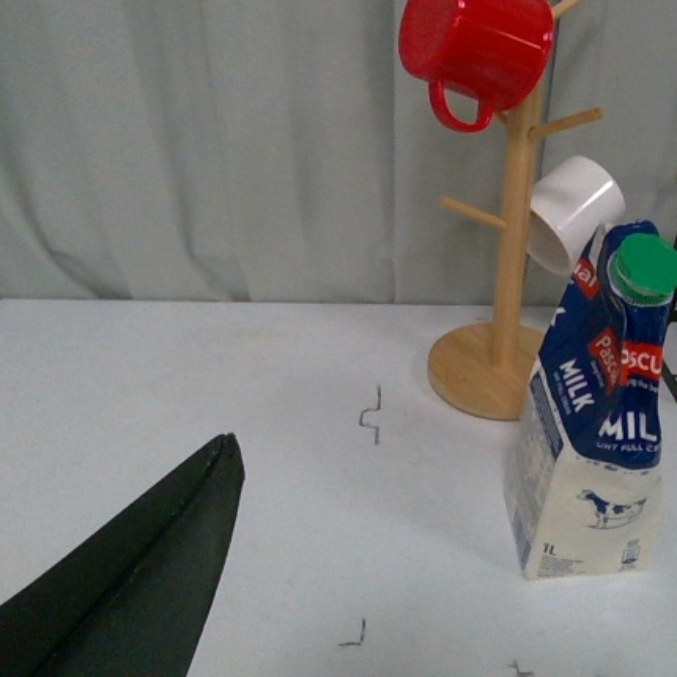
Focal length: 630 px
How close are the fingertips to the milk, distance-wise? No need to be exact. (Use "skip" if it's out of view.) Approx. 224 millimetres
